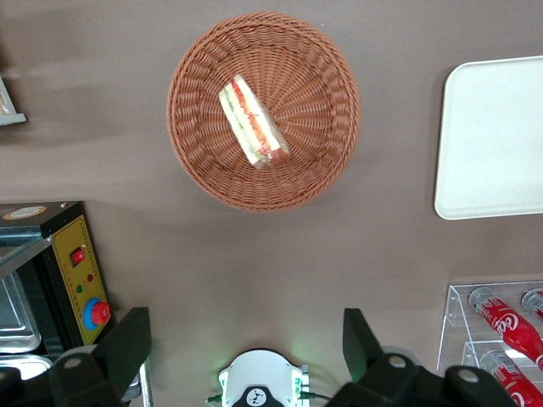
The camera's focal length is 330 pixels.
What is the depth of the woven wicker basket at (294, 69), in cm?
48.6
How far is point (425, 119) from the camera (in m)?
0.55
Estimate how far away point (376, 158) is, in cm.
57.1
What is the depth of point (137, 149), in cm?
57.1
